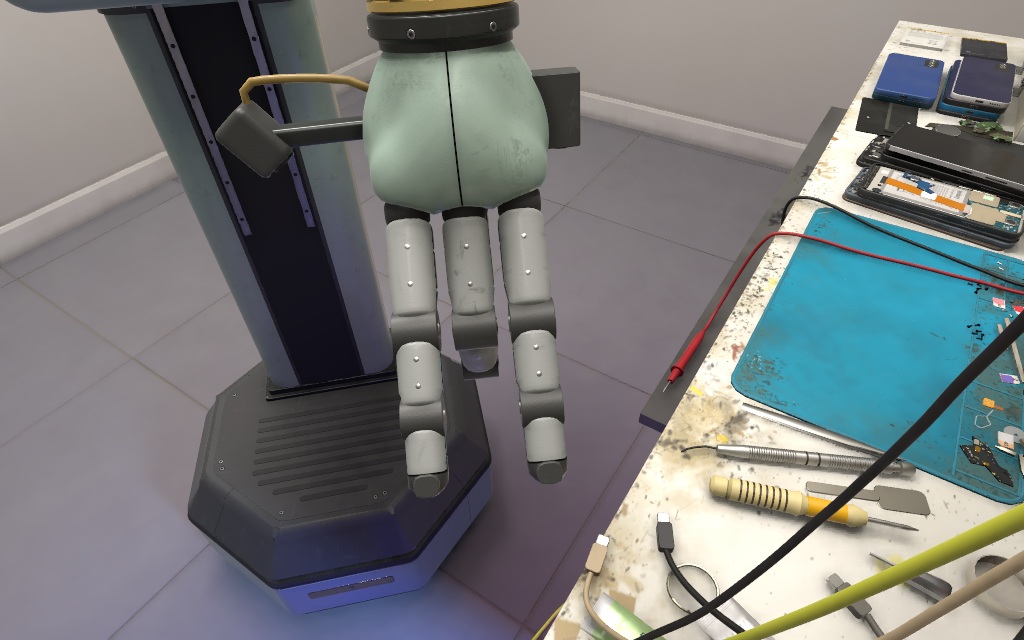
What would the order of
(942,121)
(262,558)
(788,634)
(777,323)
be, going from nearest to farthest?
(788,634)
(777,323)
(942,121)
(262,558)

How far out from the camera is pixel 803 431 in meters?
0.437

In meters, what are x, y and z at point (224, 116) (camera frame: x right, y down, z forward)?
(-0.366, -0.259, 0.762)

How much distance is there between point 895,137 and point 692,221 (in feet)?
4.172

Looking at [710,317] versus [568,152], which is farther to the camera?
[568,152]

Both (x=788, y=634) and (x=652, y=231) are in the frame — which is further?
(x=652, y=231)

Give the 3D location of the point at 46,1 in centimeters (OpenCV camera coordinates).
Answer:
(-39.1, -26.8, 50.4)

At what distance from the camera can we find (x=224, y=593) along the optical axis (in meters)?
1.115

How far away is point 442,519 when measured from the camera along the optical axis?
3.347 feet

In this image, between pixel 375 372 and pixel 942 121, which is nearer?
pixel 942 121

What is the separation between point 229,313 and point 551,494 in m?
1.041

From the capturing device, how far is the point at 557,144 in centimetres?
26.0

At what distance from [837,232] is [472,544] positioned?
34.40 inches

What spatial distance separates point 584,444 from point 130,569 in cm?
93.5

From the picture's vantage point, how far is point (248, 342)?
158.9 centimetres

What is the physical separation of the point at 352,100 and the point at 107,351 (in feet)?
5.151

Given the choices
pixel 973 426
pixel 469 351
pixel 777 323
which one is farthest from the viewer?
pixel 777 323

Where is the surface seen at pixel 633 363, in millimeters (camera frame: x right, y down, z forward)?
(305, 109, 1506)

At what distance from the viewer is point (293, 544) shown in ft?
3.081

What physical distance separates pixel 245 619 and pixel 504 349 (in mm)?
805

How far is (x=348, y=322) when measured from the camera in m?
1.035

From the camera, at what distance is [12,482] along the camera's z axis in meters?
1.296

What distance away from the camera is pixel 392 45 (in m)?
0.225
